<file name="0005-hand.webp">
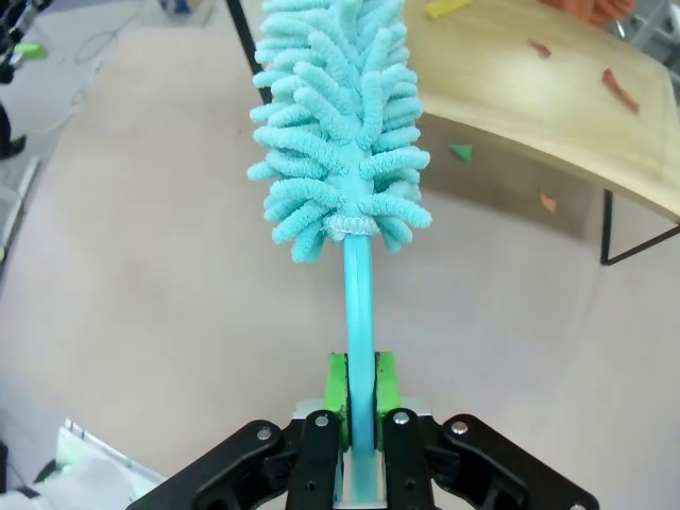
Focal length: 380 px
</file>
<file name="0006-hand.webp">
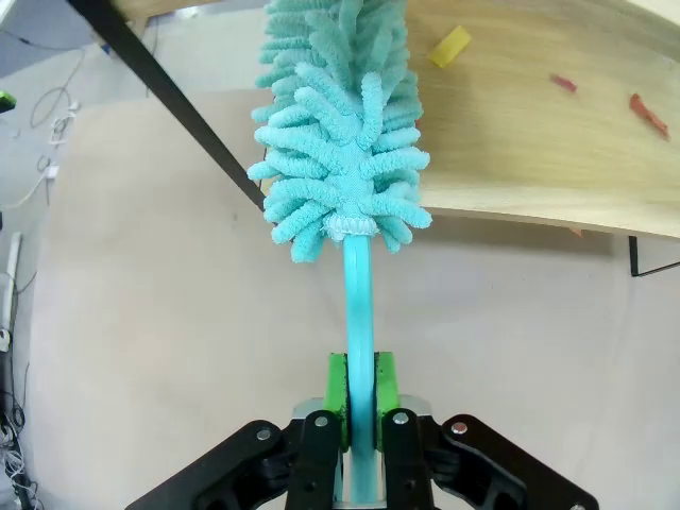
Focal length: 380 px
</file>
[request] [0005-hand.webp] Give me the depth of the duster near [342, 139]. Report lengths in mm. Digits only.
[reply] 119
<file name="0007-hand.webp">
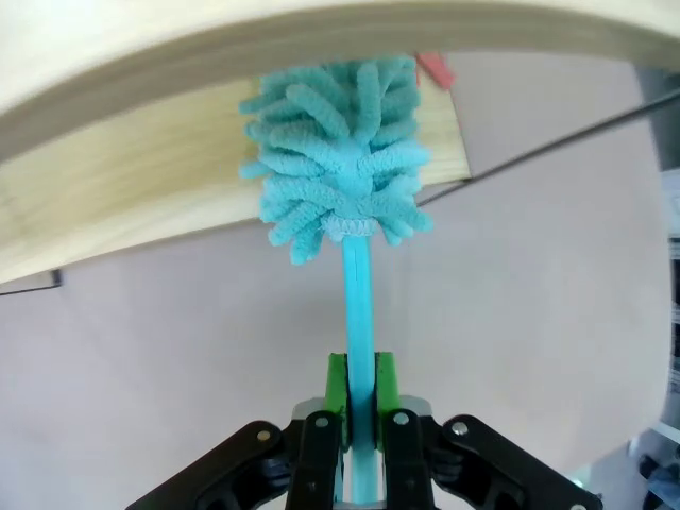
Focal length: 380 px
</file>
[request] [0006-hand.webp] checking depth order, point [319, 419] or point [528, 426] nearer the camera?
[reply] point [319, 419]
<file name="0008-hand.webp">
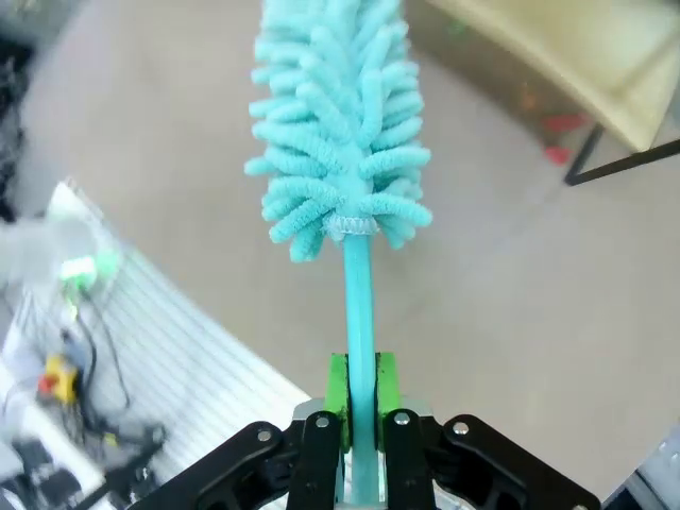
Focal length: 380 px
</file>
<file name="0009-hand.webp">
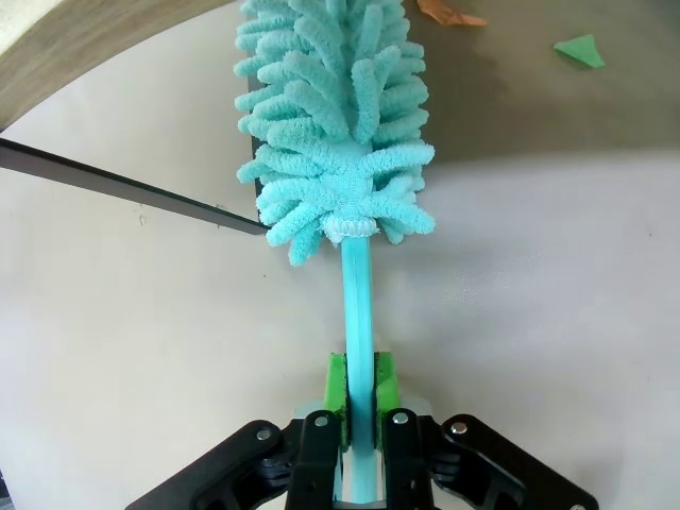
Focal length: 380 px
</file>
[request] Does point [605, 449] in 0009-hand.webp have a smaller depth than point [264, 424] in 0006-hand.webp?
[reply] nope
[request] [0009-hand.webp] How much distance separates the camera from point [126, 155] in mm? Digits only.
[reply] 227
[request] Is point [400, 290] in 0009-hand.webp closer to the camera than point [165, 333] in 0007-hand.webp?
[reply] yep
